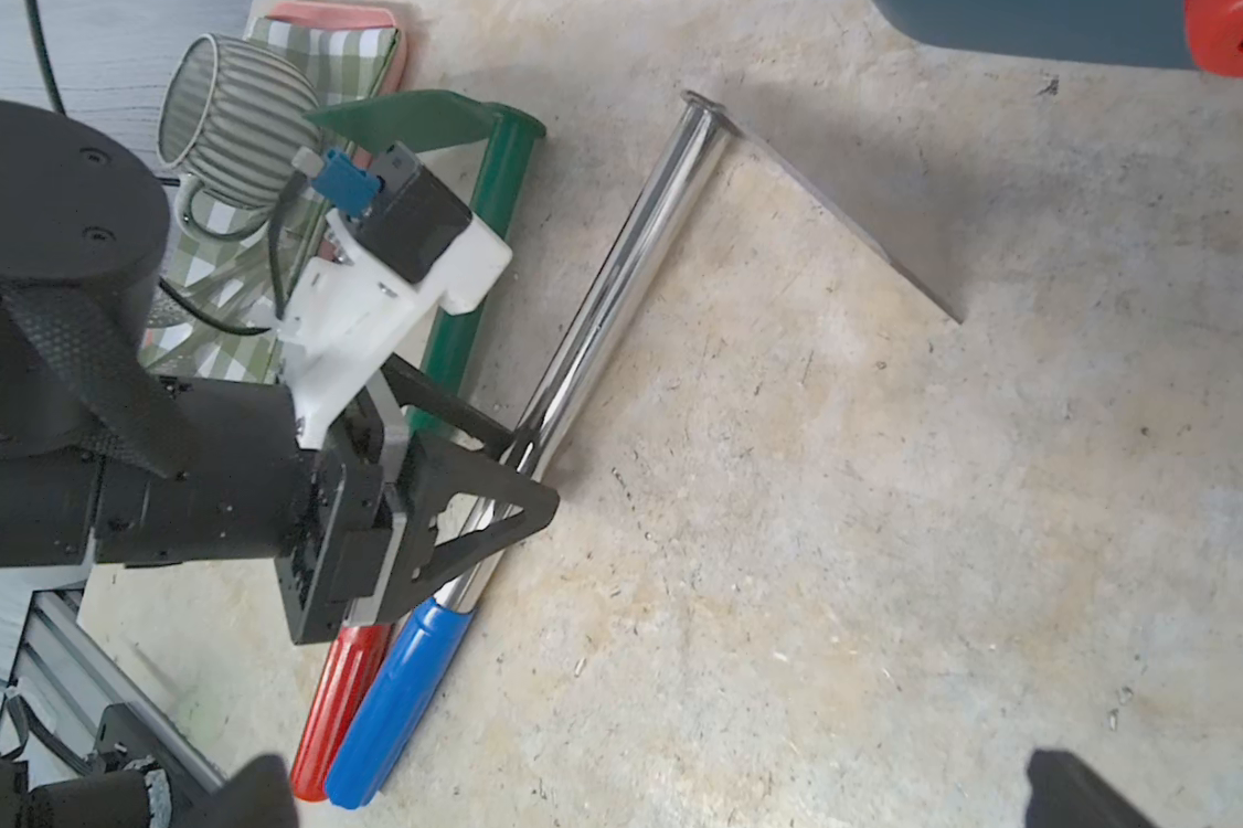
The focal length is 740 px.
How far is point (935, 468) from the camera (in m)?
0.246
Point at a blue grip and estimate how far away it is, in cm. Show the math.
Pixel: (433, 632)
Edge pixels: (341, 806), (445, 608)
Size in pixels = sqrt((445 - 341)^2 + (806 - 608)^2) = 224 px
Physical size: about 10.6 cm
Distance from the camera = focal length * physical size / size in pixels = 740 * 10.6 / 224 = 35.0 cm
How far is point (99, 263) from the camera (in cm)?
16.4
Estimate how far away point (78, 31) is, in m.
0.673
